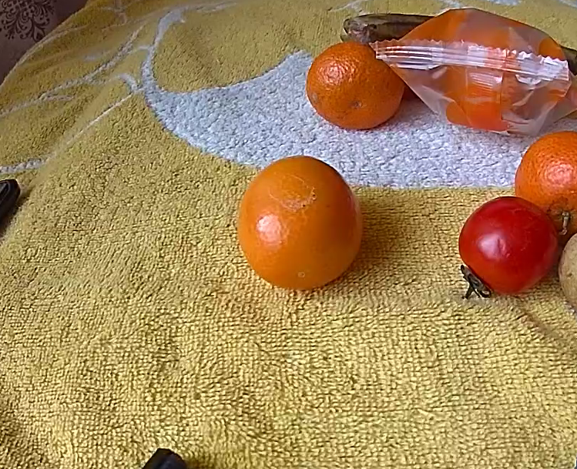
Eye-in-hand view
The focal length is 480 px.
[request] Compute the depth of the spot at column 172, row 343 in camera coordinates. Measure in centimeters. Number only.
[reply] 13.6
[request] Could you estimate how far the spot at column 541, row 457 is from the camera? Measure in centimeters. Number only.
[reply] 9.1
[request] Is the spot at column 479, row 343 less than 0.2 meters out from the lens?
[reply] yep
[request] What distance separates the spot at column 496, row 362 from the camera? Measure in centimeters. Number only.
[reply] 11.1
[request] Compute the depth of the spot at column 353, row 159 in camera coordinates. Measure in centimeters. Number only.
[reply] 18.7
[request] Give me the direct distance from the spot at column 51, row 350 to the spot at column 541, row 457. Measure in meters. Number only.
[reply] 0.149
